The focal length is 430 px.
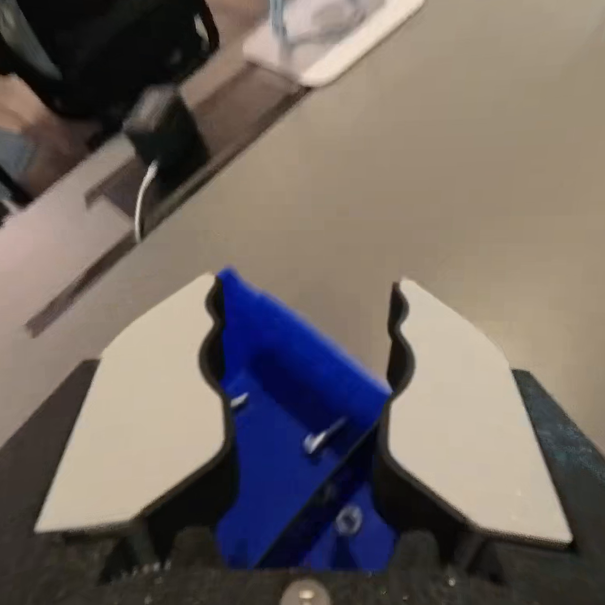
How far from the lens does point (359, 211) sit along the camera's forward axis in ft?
1.411

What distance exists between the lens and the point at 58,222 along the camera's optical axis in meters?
0.516

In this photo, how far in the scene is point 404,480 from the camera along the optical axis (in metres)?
0.068

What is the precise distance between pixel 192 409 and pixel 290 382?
27.9cm

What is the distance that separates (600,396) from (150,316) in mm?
328

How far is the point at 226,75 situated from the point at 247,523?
21.68 inches

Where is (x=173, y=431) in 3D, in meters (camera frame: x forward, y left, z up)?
(0.075, 0.022, -0.023)

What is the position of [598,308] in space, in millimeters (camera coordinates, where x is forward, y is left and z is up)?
(333, -235, -6)

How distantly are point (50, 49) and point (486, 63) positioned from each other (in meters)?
1.072

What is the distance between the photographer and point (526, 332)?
33.6 centimetres

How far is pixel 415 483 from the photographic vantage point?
6.7 centimetres

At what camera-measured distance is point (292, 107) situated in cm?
53.0

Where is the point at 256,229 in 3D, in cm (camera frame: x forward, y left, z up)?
(44.7, 4.7, 7.5)

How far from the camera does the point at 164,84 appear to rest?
52.39 inches

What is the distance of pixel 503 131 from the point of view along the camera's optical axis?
0.442 m

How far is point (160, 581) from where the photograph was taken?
51mm
